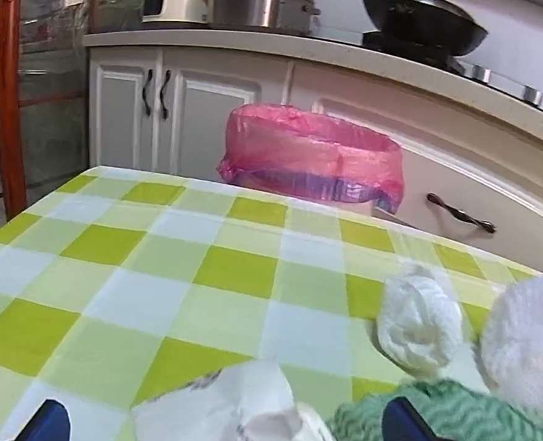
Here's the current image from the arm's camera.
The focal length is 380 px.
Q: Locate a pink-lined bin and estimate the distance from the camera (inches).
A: <314, 156>, 17.1 inches
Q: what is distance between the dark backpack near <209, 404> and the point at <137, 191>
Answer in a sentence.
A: I can't see the dark backpack here.
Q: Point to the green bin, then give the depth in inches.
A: No green bin in view, so I can't say.
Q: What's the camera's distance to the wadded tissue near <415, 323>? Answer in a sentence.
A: The photo places the wadded tissue near <415, 323> at a depth of 8.4 inches.
